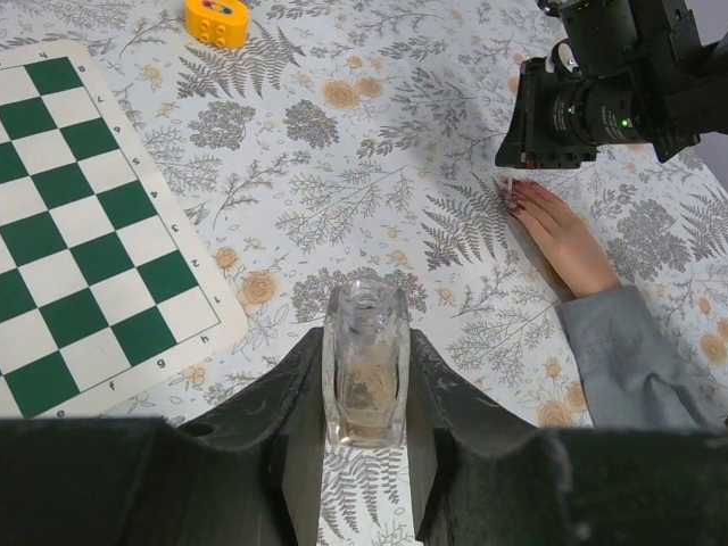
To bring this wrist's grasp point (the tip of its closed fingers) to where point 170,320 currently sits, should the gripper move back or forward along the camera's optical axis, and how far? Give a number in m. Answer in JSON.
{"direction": "forward", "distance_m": 0.245}

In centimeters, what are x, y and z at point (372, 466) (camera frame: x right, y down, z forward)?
(0.7, 15.8, 39.7)

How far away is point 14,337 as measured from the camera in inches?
14.00

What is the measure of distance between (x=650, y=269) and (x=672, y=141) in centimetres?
27.9

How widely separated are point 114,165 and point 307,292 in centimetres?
20.3

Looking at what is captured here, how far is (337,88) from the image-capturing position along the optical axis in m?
0.549

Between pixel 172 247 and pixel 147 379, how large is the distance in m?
0.112

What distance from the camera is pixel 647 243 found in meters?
0.606

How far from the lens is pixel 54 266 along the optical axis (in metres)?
0.383

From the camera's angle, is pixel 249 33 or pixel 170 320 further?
pixel 249 33

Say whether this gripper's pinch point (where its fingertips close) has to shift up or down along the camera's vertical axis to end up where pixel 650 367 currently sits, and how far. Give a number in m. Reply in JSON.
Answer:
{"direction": "down", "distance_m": 0.073}

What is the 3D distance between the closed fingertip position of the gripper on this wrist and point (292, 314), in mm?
287

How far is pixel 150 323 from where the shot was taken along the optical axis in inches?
15.28

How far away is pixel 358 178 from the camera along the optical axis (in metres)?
0.508

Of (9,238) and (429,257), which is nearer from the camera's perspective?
(9,238)

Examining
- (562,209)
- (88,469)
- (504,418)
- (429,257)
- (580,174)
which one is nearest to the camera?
(88,469)

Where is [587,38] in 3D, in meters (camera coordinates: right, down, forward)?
(0.161, -0.169, 0.348)

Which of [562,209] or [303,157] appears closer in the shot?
[303,157]

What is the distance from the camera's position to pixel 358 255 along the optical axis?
472 mm

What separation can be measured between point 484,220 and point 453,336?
0.146 metres

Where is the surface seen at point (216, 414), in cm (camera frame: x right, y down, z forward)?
(-2.5, 2.4, 8.2)

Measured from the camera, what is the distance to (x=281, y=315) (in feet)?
1.392

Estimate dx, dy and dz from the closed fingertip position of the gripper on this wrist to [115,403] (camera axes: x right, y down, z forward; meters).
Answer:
(-0.183, 0.075, 0.210)

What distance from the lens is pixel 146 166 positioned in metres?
0.440

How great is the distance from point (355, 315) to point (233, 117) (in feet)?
1.385

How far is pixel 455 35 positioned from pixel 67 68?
461 millimetres

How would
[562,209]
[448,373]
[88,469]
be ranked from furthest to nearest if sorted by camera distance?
[562,209] > [448,373] > [88,469]
